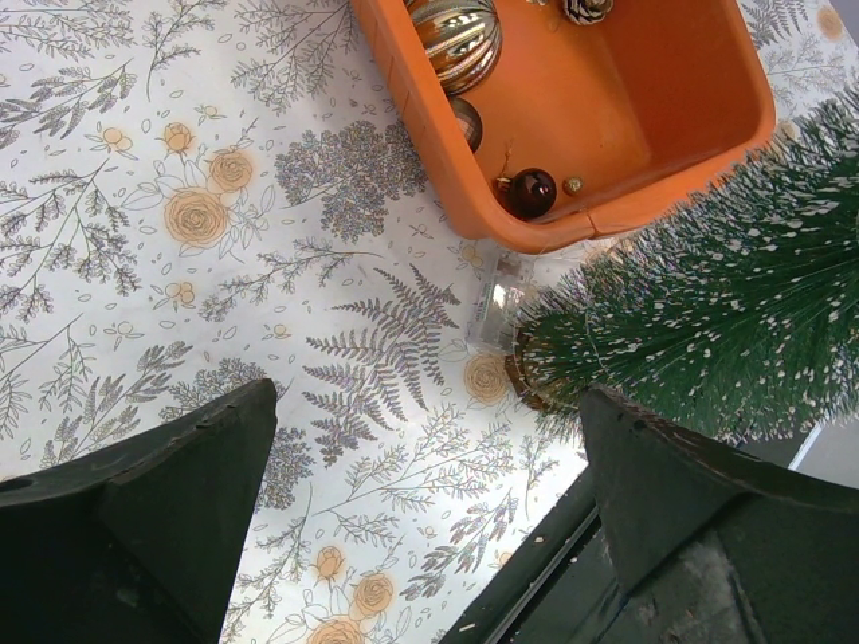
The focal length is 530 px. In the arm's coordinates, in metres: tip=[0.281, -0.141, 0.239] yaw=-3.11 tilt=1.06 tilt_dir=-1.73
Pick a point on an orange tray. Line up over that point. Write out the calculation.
Orange tray: pixel (639, 103)
Going straight down, the gripper lands at: (318, 405)
Gap right in the image ≈ 0.268 m
Gap up in the image ≈ 0.275 m
Image right, in the arm's axes = (cos(yaw), sin(yaw)) = (cos(-3.11), sin(-3.11)) = (-1.000, -0.032)
Image up, in the arm's axes = (-sin(yaw), cos(yaw)) = (0.032, -1.000)
Move = gap right × image right + gap up × image up = 0.268 × (-1.000, -0.032) + 0.275 × (0.032, -1.000) = (-0.259, -0.284) m
New position = tip + move = (0.281, -0.141) + (-0.259, -0.284) = (0.022, -0.425) m
Distance to move = √((-0.259)² + (-0.284)²) = 0.384 m
Lined up already (within 0.02 m)? 0.384 ≥ 0.02, so no
